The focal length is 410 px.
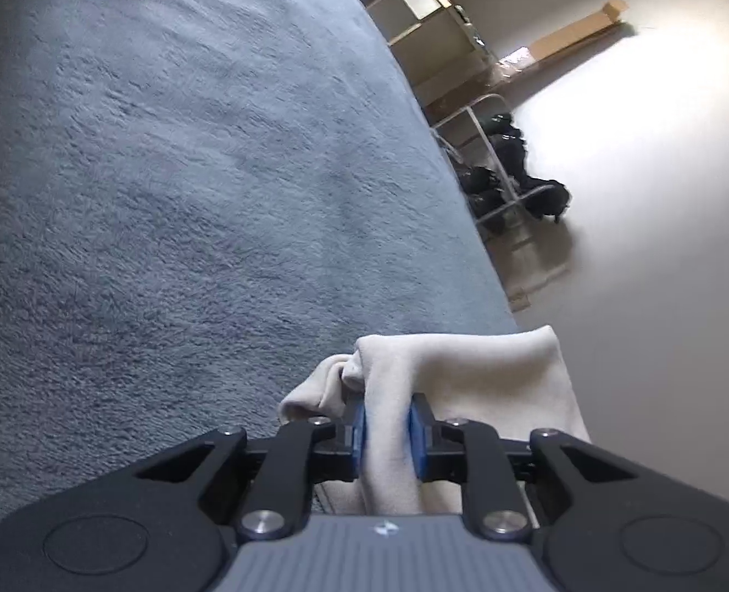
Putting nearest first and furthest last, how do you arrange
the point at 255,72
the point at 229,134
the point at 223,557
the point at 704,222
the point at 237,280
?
the point at 223,557, the point at 237,280, the point at 229,134, the point at 255,72, the point at 704,222

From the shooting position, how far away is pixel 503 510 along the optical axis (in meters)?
0.063

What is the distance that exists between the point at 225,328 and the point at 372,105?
1.194ft

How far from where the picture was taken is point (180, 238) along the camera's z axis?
0.494 feet

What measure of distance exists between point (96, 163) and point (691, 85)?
179.7cm

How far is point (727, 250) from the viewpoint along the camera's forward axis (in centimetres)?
97.4

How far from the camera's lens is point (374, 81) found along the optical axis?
0.493m

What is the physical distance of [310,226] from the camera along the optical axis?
9.05 inches

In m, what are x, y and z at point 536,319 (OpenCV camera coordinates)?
(0.635, 0.086, 1.410)

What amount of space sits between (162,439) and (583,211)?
1525 millimetres

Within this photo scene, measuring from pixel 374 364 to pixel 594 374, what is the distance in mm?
1406

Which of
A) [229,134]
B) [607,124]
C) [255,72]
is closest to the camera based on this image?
[229,134]

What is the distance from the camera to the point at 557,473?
0.237 feet

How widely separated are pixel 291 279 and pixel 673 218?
1460mm

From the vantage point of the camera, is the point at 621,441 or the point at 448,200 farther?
the point at 621,441

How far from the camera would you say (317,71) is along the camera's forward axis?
34.2 centimetres

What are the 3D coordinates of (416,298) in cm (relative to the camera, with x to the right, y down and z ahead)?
(3.9, 0.2, 30.6)

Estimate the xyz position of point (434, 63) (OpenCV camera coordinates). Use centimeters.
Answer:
(27.4, -95.0, 144.9)

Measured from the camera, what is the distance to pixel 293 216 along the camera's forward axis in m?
0.219

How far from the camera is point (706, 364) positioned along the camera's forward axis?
101.5cm

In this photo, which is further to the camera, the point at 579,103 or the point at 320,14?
the point at 579,103

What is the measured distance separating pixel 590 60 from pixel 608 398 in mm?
1353

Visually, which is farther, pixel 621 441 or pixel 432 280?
pixel 621 441
